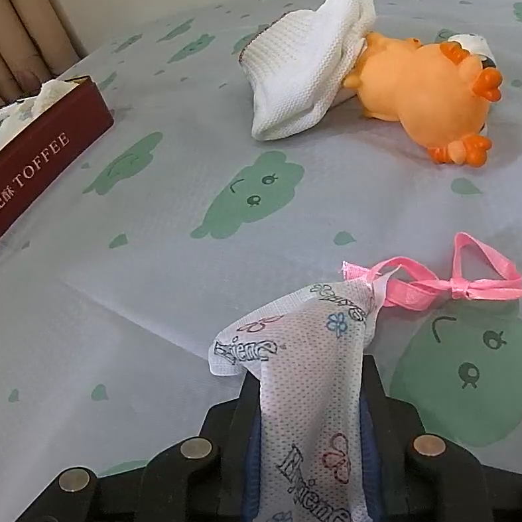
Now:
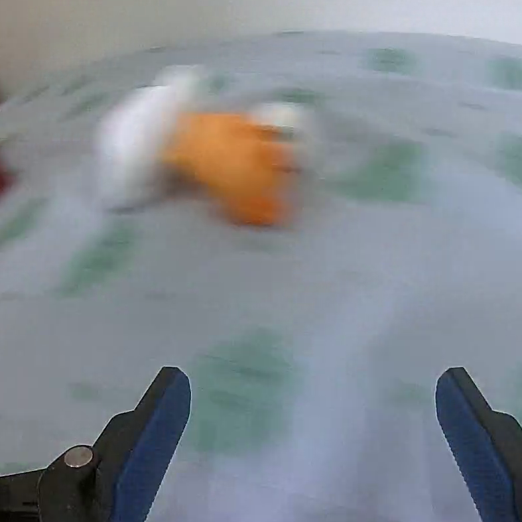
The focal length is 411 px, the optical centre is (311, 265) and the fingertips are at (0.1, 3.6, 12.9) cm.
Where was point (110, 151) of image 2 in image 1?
[268, 74]
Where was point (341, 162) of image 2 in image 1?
out of view
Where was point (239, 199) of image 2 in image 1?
[438, 131]
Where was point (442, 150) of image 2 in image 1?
out of view
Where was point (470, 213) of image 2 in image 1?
out of view
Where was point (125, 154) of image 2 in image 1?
[293, 77]
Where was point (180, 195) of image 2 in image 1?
[347, 130]
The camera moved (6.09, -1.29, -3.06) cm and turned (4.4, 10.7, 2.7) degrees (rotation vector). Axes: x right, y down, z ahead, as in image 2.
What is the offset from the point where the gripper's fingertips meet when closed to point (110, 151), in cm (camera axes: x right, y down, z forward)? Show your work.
Match in image 1: (268, 74)
Lens distortion: too large to triangulate
Estimated depth ~ 23.2 cm
Right of the camera ~ -12.8 cm
Down from the camera ~ -7.3 cm
Offset = (right, down, depth) - fingertips = (-12.8, -7.3, 23.2) - (0.1, 3.6, 12.9) = (-12.9, -10.9, 10.3) cm
Between the fingers? no
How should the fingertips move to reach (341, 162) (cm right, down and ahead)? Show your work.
Match in image 1: out of view, so can't triangulate
Estimated depth ~ 25.3 cm
Right of the camera ~ 1.9 cm
Down from the camera ~ -6.5 cm
Offset = (right, down, depth) - fingertips = (1.9, -6.5, 25.3) - (0.1, 3.6, 12.9) = (1.8, -10.1, 12.4) cm
Between the fingers? no
